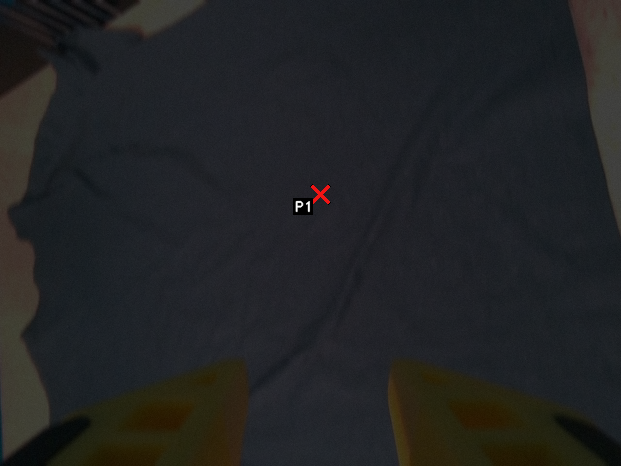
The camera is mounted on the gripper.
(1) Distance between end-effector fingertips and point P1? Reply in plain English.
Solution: It's 22.2 cm.
